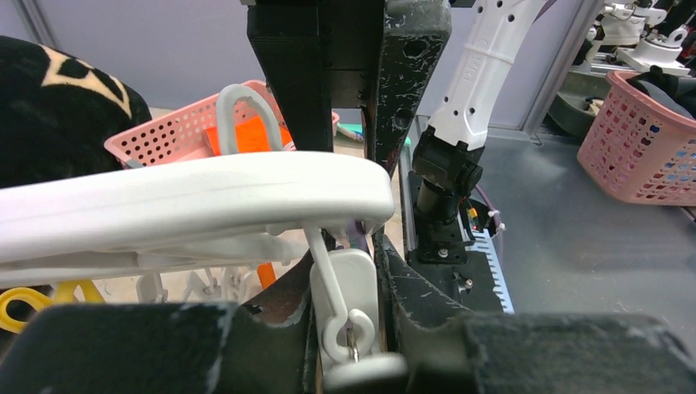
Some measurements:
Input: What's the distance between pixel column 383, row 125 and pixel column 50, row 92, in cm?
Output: Best guess: 49.1 cm.
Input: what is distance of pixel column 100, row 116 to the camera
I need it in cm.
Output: Estimated at 47.7 cm.
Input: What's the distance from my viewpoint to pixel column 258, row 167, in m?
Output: The camera is 0.061 m from pixel column 258, row 167.
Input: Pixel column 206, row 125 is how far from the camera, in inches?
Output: 24.5 in.
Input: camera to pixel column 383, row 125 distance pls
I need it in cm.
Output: Close to 14.3 cm.
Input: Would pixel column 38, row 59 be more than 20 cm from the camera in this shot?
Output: Yes.
